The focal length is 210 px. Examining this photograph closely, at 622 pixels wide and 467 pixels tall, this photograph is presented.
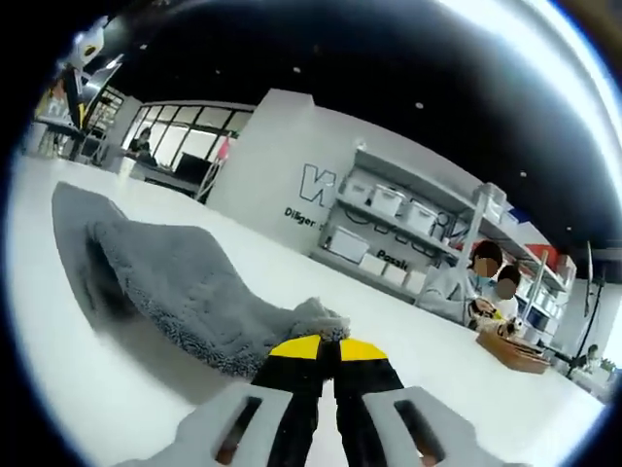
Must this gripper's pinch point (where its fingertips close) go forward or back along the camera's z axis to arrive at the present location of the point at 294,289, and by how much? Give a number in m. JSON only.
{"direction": "forward", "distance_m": 0.274}

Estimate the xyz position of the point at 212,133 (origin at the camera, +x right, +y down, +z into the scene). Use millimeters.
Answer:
(-2226, -2208, 3277)

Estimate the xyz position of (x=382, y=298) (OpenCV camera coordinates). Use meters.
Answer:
(0.213, 0.196, 0.697)

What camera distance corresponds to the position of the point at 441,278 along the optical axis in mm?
1040

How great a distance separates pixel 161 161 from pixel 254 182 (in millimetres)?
3137

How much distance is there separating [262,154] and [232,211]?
891mm

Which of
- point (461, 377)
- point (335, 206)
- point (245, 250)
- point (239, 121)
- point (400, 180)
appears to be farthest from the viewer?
point (239, 121)

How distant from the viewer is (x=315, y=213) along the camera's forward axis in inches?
101.59

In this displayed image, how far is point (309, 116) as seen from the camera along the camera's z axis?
8.200ft

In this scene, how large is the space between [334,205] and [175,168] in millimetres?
3423

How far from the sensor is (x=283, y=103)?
246.9cm

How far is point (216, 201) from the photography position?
2.584 m

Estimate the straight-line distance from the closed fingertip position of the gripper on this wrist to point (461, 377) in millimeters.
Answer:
313

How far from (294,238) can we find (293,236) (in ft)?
0.093

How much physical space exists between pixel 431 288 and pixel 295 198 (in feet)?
6.624

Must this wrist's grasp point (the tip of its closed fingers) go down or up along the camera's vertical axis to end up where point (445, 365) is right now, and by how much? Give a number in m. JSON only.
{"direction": "down", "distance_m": 0.171}

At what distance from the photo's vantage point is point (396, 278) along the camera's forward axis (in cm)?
210.0

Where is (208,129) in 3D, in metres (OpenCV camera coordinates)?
(-2.359, -2.340, 3.286)

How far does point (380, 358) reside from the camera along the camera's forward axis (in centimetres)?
8.4

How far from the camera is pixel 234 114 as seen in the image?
3.218 m

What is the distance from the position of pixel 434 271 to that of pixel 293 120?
2.585 meters

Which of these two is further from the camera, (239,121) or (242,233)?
(239,121)

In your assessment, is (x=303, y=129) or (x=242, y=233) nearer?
(x=242, y=233)

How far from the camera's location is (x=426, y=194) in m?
2.200

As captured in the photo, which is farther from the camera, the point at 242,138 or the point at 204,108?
the point at 204,108

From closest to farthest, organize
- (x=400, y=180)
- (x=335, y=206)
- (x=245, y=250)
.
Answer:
(x=245, y=250) → (x=400, y=180) → (x=335, y=206)

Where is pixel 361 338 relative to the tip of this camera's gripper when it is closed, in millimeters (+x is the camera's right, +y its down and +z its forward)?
(48, 92, 166)
